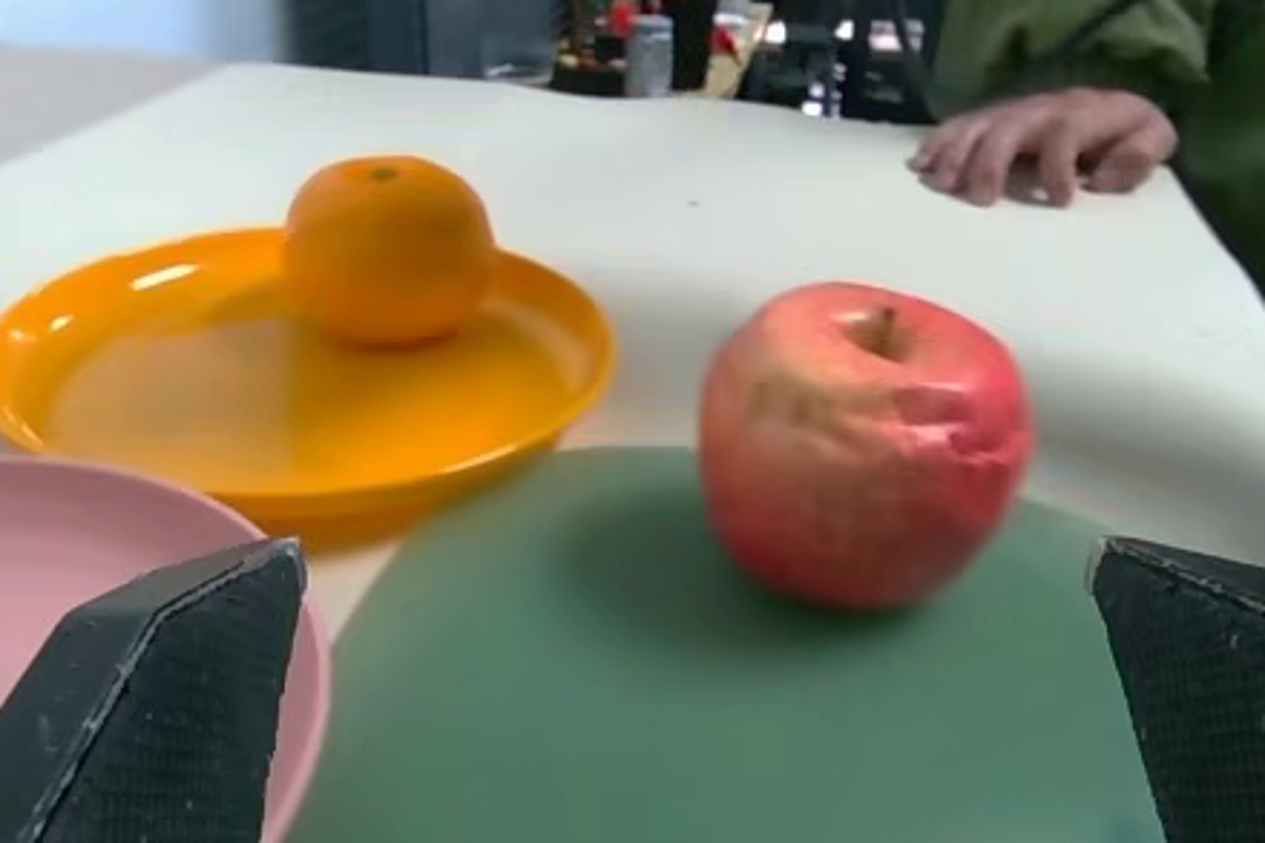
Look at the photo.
the depth move for the apple to reach the orange near (395, 251), relative to the camera, is farther
direction to move the apple to reach the orange near (395, 251), left or right: left
Vertical direction of the orange near (395, 251) from the apple in the frame: up
